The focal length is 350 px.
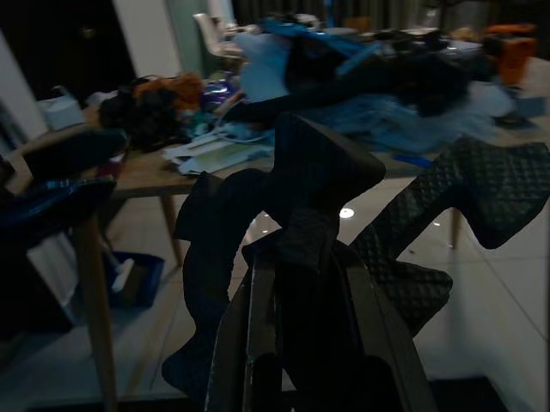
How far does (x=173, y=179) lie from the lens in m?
0.49

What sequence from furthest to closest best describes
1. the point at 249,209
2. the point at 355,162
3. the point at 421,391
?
the point at 249,209 > the point at 355,162 > the point at 421,391

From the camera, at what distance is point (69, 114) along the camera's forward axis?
802mm

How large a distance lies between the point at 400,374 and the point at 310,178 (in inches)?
2.43

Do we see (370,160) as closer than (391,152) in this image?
Yes

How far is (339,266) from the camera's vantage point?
8.5 centimetres

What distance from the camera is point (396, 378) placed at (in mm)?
65

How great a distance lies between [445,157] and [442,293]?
47 mm

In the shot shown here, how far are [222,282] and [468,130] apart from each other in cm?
42.2

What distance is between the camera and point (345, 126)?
0.48 m

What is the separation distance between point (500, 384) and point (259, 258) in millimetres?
1104

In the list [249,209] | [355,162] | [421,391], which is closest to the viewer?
[421,391]

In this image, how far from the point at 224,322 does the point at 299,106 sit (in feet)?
1.44

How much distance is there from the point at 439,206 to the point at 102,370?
3.061 ft

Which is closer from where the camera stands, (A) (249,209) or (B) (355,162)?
(B) (355,162)

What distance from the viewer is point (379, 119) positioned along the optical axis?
459 millimetres

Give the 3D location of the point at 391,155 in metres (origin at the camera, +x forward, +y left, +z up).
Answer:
(0.466, -0.153, 0.062)

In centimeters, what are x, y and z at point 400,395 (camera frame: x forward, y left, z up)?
(6.4, -2.2, -3.5)

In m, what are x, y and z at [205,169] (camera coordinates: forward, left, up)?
(0.484, 0.098, 0.046)

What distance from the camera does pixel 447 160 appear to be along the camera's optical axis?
0.404 feet

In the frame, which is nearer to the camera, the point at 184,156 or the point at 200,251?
the point at 200,251

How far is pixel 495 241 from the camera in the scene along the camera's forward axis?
4.42 inches

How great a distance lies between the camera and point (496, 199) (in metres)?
0.11
